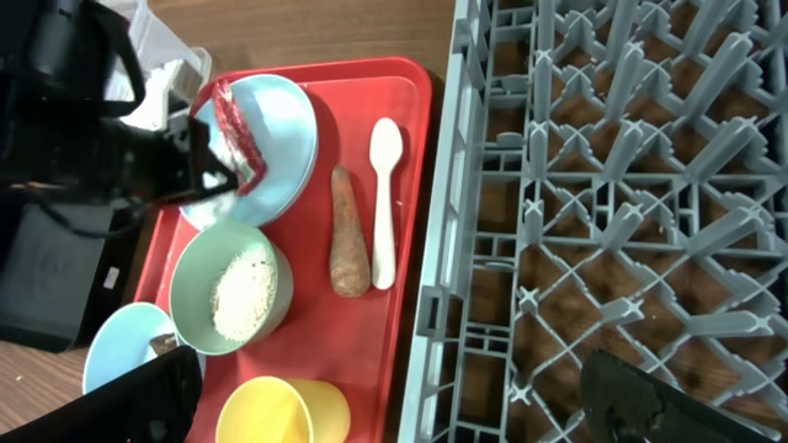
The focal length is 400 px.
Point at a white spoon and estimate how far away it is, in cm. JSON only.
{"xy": [387, 139], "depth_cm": 37.9}
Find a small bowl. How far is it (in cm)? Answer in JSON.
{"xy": [230, 238], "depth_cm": 38.7}
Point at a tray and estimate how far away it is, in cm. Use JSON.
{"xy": [333, 343], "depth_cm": 35.4}
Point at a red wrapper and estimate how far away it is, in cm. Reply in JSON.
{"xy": [248, 155], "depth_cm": 40.1}
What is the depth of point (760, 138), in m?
0.26
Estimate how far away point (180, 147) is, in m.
0.32
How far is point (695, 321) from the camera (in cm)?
24.9
